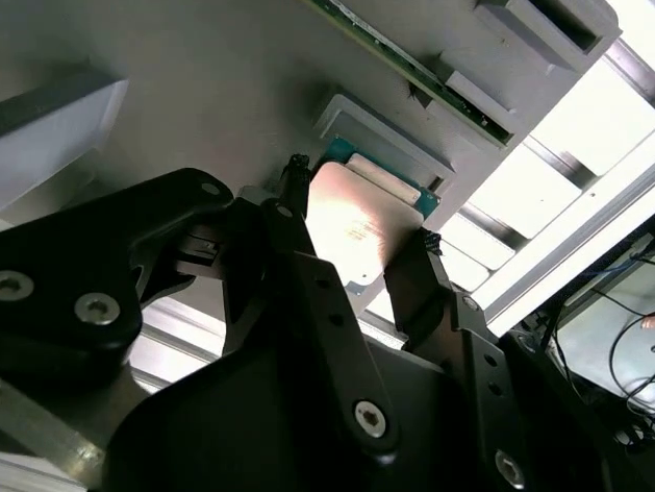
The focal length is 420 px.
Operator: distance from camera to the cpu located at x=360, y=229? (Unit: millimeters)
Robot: 147 mm
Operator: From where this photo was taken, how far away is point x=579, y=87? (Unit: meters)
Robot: 0.160 m
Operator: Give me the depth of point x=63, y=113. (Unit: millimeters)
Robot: 124 mm
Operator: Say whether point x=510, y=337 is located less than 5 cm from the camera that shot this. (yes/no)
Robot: no
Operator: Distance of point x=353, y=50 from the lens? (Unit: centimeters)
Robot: 14.8 cm
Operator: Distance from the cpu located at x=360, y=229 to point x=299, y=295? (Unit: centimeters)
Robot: 7.1 cm
